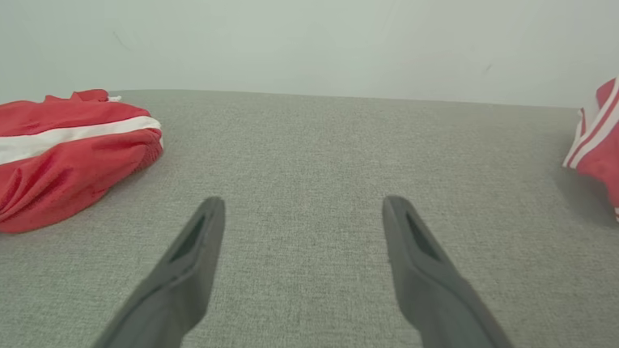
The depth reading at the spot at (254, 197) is 29 cm.
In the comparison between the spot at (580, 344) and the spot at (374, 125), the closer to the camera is the spot at (580, 344).
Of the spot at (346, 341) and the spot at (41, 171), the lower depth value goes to the spot at (346, 341).
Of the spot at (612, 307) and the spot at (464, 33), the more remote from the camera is the spot at (464, 33).
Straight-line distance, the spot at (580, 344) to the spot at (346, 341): 12 cm.
